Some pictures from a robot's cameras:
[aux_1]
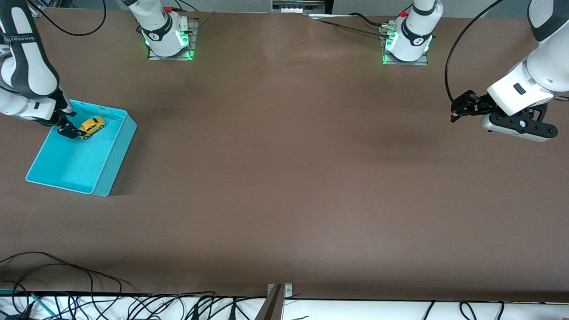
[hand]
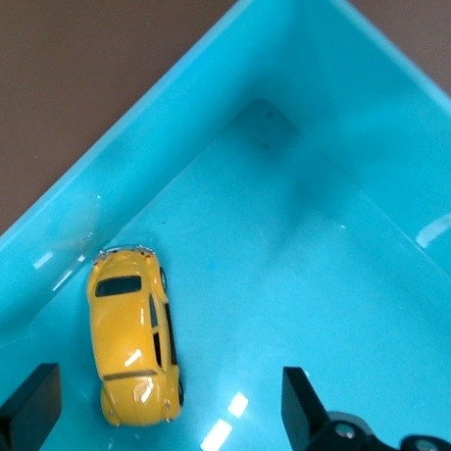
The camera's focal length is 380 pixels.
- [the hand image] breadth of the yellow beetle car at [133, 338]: 0.048 meters
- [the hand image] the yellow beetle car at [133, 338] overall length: 0.103 meters
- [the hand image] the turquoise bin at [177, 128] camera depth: 0.188 meters
